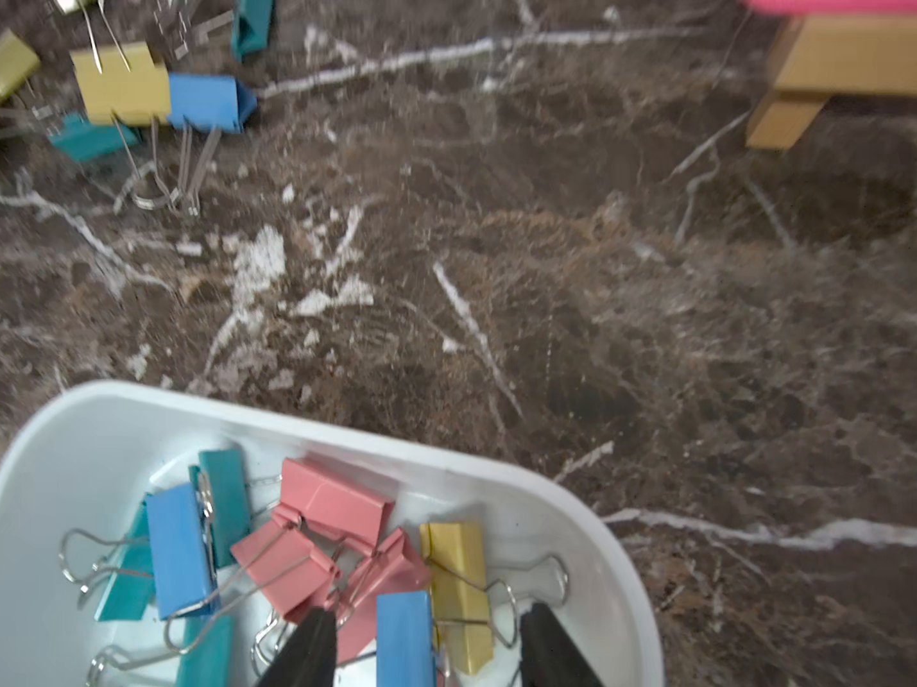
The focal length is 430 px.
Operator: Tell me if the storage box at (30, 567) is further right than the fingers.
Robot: no
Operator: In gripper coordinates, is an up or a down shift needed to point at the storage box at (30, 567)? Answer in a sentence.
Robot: In the tool frame, the vertical direction toward the storage box at (30, 567) is down.
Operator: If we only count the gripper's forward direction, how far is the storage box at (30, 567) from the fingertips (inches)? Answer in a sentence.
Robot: Measured along the approach axis, the fingertips are short of the storage box at (30, 567) by 2.6 in.
